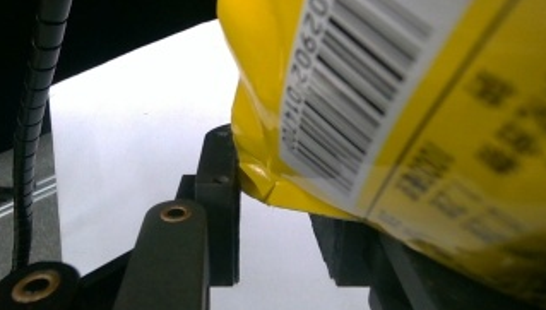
Operator: Determine whether the spot at (93, 209) is positioned at a distance of less than 40 cm from the camera. (Y/N)
Robot: Y
Operator: Can you estimate how far the spot at (531, 202) is from the spot at (93, 209)?
Robot: Looks like 26.9 cm.
Operator: Can you measure the spot at (524, 278) to the spot at (344, 252)?
Robot: Close to 3.4 cm.
Operator: In terms of distance from the camera, does the spot at (144, 206) exceed the spot at (524, 278)? (Y/N)
Robot: Y
Operator: How far is the spot at (130, 190) from where the picture was taken?
Robot: It's roughly 27.0 cm from the lens.
Operator: The spot at (531, 202) and the spot at (344, 252): which of them is farther from the lens?
Robot: The spot at (344, 252) is further away.
Operator: Camera-to-spot at (457, 45) range?
Robot: 4.1 cm.
